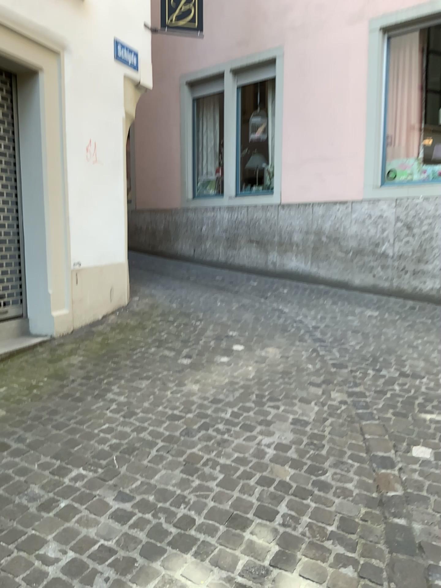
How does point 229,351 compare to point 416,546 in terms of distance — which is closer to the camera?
point 416,546

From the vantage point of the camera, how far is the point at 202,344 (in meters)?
4.18

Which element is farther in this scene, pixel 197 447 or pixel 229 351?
pixel 229 351

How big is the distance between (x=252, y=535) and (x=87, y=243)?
3.68 metres

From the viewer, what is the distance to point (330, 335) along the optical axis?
4.50 meters

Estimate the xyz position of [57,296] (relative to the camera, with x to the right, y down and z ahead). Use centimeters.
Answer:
(-150, 4, 448)

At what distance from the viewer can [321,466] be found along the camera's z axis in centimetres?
237

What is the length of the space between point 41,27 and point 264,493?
12.7 feet

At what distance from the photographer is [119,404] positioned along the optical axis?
303cm

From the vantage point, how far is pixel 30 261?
173 inches

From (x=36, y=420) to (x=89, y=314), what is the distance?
82.9 inches

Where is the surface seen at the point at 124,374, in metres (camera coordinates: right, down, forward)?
(-0.70, 0.59, 3.51)

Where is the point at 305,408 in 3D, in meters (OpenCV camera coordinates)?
(0.51, 0.71, 2.99)

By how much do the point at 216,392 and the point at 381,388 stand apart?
1.11 meters

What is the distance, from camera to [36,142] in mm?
4266

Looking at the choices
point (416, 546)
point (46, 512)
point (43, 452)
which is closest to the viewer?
point (416, 546)

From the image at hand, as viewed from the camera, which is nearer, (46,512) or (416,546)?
(416,546)

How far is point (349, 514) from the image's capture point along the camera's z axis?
2.03m

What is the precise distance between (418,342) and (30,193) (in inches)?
144

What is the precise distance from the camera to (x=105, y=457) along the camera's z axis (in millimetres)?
2445

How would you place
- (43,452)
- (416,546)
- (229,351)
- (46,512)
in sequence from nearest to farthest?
(416,546) → (46,512) → (43,452) → (229,351)

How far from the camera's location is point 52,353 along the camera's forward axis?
3951 mm

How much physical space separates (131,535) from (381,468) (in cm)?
121
